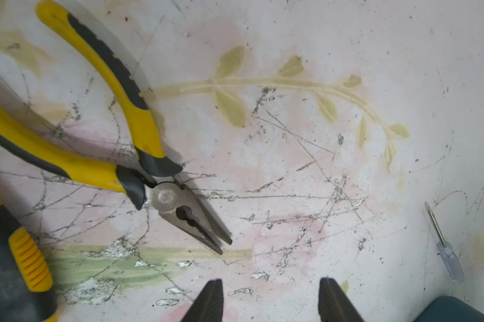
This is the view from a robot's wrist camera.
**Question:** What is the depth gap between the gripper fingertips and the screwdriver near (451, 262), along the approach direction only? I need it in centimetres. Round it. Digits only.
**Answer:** 16

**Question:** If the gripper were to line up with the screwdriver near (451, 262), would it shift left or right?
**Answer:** right

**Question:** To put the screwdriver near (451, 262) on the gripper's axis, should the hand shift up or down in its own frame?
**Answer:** down

